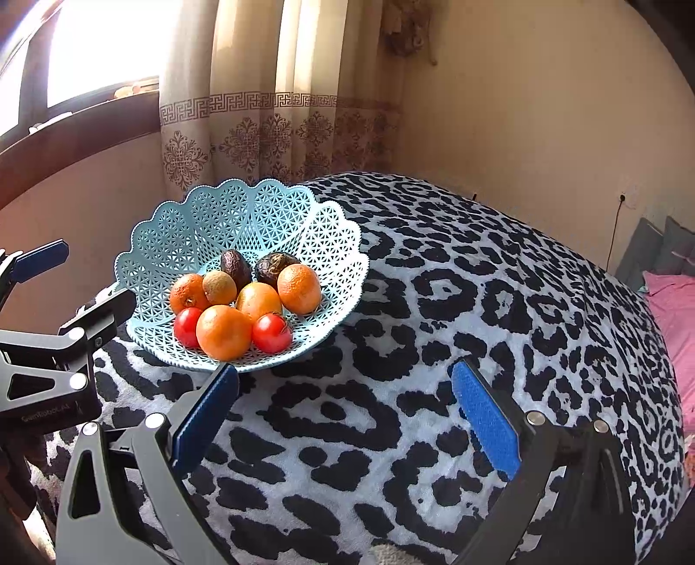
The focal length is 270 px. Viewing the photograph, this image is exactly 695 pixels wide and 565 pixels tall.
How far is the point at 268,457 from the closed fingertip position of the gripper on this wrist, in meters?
0.083

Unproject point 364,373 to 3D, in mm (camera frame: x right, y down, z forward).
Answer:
(14, 64, 191)

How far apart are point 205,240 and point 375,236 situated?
7.82 inches

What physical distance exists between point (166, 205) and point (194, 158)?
0.371 m

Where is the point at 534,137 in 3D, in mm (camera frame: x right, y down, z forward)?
(1068, -840, 1052)

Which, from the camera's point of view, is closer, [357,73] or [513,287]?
[513,287]

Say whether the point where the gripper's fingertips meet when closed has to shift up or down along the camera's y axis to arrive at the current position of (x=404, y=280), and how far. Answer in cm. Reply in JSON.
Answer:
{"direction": "up", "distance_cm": 4.4}

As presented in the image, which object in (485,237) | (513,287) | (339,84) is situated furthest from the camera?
(339,84)

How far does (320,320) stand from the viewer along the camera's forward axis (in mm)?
203

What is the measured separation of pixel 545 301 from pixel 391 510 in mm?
285

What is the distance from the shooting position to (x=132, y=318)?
0.481ft

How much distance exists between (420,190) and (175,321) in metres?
0.451

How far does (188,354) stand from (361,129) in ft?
4.455

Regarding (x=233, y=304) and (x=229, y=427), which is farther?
(x=233, y=304)

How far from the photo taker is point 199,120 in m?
0.433

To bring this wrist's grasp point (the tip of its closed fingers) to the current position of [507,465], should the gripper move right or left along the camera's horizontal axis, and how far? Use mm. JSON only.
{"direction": "right", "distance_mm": 44}

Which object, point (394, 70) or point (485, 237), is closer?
point (485, 237)

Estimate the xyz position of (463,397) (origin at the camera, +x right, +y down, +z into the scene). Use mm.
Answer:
(46, 43, 90)

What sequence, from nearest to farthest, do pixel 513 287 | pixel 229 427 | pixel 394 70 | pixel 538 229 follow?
pixel 229 427 < pixel 513 287 < pixel 394 70 < pixel 538 229

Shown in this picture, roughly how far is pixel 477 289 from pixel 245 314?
0.232 m

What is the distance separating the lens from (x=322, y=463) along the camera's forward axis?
0.449ft

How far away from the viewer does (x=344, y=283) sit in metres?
0.221

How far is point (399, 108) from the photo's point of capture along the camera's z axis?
4.454 feet

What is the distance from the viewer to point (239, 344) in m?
0.159

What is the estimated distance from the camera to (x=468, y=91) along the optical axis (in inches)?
43.63

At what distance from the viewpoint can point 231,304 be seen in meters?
0.207

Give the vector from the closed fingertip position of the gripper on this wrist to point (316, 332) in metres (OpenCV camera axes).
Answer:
(-0.021, -0.005, 0.054)
